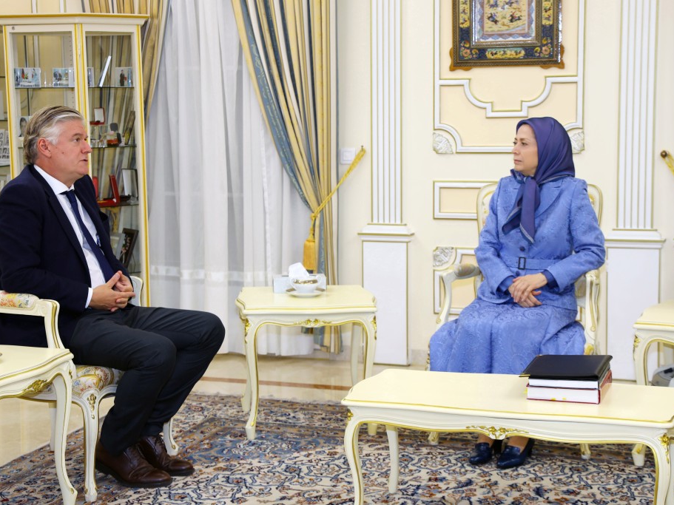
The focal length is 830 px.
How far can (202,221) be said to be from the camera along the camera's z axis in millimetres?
5196

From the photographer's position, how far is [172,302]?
5.33 m

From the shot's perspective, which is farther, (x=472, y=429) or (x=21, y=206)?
(x=21, y=206)

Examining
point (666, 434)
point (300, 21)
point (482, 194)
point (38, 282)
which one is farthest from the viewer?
point (300, 21)

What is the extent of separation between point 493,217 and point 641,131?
119 centimetres

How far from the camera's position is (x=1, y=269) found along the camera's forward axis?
3041 millimetres

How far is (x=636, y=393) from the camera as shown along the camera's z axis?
2.52 meters

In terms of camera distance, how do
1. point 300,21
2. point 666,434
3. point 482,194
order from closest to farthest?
point 666,434 → point 482,194 → point 300,21

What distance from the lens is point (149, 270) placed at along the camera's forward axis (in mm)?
5158

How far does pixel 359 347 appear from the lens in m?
4.08

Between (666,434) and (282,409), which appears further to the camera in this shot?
(282,409)

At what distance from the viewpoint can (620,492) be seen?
2972 mm

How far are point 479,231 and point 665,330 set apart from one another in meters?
0.99

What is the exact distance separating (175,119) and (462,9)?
1864 millimetres

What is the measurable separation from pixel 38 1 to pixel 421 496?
4.06m

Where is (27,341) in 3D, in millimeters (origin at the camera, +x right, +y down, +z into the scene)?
(-1139, 330, 3070)

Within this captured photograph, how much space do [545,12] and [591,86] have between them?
47 centimetres

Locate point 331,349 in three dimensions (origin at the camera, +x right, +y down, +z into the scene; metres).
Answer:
(-0.03, 0.58, 5.00)

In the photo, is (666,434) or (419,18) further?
(419,18)

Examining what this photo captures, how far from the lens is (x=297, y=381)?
4.62 metres

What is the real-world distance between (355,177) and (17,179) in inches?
88.5

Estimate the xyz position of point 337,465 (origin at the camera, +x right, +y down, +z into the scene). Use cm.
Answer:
(0, 84, 328)

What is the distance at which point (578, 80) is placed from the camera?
175 inches
